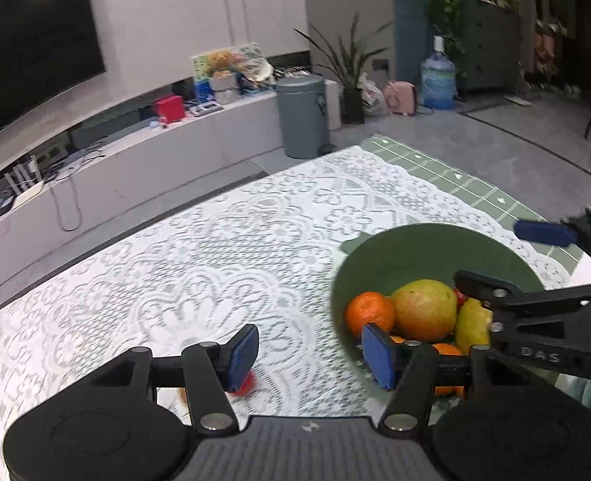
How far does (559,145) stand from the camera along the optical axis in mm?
1548

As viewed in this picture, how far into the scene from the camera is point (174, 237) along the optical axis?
18.76 inches

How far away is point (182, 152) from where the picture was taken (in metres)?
1.43

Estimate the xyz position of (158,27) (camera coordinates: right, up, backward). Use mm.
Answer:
(-713, 1099, -1228)

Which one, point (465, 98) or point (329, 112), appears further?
point (465, 98)

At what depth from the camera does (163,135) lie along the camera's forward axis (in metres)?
1.34

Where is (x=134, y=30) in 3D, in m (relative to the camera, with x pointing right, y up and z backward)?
(-0.823, 1.070, -1.168)

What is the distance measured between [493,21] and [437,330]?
308.2 cm

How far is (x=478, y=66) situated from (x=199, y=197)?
2510 millimetres

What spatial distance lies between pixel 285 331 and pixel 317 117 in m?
1.33

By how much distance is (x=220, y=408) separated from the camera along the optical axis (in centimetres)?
6.5

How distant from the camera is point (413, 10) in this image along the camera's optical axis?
1.82 m

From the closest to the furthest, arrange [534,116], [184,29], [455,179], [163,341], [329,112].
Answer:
[163,341]
[455,179]
[184,29]
[329,112]
[534,116]

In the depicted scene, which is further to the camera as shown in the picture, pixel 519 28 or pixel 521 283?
pixel 519 28

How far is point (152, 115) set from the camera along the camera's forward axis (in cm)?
151.5

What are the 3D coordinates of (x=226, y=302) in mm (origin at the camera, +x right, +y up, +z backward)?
(-82, -73, -359)

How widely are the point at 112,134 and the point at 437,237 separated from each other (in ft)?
5.65

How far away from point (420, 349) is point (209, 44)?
1.81m

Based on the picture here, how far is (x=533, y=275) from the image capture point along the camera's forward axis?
8.89 inches

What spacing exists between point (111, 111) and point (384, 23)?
6.165ft

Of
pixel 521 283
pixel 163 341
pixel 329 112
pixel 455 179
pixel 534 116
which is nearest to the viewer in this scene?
pixel 521 283

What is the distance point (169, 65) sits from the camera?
138.3 cm

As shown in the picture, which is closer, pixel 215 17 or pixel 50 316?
pixel 50 316
